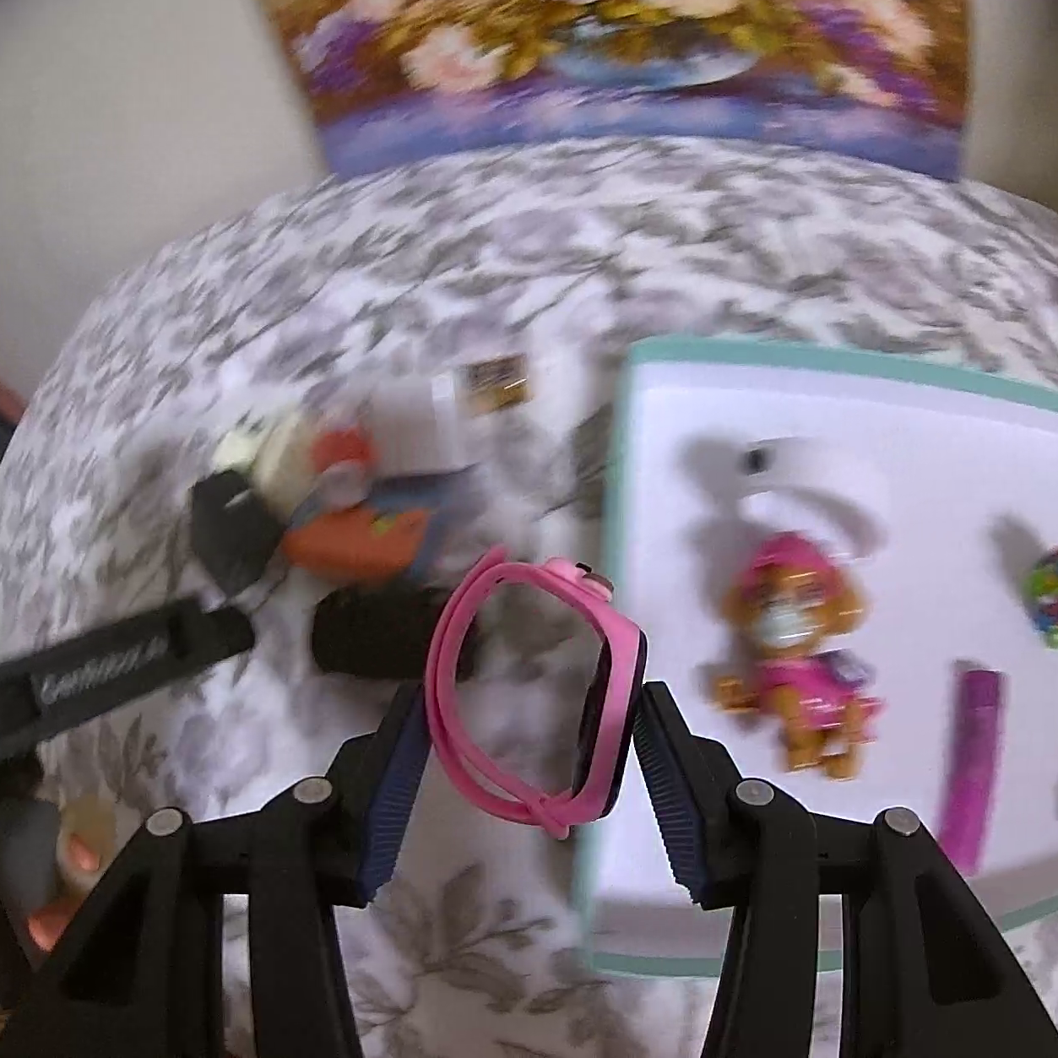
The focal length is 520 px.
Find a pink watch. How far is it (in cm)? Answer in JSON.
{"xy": [613, 693], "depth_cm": 10.9}
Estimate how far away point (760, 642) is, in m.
0.153
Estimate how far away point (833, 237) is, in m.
0.240
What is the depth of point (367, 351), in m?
0.277
